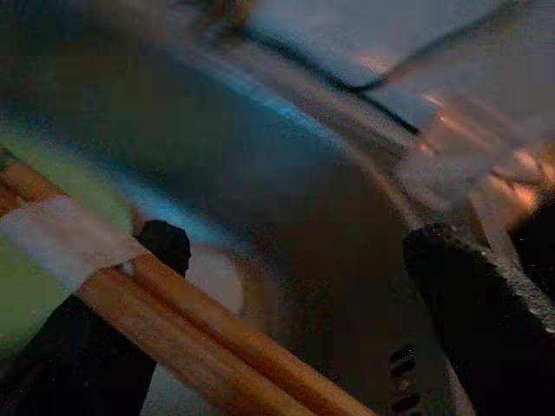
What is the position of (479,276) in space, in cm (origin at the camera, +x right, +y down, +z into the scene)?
(4.3, 1.5, 7.3)

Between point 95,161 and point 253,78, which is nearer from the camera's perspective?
point 253,78

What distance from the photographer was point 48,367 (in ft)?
0.181

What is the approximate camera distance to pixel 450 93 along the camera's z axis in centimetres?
33.3

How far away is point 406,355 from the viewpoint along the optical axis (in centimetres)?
18.6

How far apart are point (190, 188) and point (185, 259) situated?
229 millimetres

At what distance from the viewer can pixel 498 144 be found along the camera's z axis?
9.33 inches

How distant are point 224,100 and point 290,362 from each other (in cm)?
24.2

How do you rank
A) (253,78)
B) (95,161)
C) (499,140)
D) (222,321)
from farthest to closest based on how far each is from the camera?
(95,161) > (253,78) > (499,140) > (222,321)

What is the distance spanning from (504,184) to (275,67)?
25.9 cm

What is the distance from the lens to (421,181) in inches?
10.05

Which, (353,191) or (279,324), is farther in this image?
(279,324)

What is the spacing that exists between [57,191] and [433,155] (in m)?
0.233

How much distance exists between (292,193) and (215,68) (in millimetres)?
116

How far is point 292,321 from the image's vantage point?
0.978 feet

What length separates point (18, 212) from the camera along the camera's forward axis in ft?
0.270

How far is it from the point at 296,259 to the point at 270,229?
36 mm

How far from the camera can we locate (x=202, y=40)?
0.277m

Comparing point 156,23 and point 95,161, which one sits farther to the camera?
point 95,161

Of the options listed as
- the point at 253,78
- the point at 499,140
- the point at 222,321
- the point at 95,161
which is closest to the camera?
the point at 222,321

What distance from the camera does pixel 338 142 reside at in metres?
0.274

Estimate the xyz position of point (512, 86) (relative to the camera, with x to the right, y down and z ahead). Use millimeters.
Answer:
(218, -107, 315)

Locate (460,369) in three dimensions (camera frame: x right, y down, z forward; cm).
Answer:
(4.2, 3.7, 7.8)
